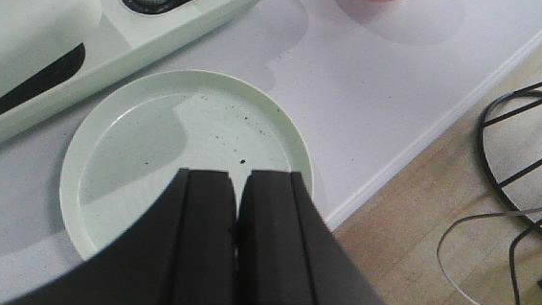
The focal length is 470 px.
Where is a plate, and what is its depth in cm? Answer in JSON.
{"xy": [169, 121], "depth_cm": 39.0}
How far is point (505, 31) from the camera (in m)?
0.50
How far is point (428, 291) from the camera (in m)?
1.12
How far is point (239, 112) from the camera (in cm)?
40.3
